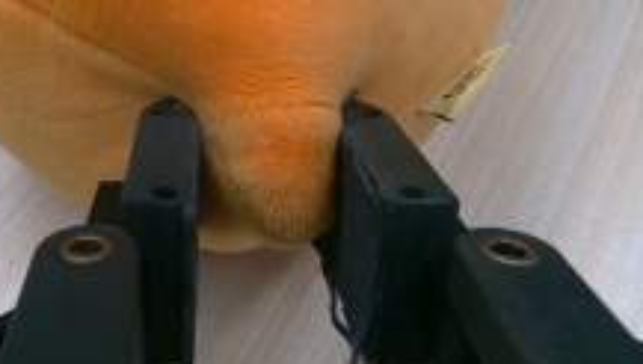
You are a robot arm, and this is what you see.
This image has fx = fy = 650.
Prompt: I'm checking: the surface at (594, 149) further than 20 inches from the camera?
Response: nope

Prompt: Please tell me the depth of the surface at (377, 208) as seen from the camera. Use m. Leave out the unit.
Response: 0.077

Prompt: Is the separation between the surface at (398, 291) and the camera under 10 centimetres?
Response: yep

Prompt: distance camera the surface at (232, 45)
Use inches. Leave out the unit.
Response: 3.6

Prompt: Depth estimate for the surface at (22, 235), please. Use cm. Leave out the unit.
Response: 15.7

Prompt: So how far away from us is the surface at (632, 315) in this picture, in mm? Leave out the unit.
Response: 160

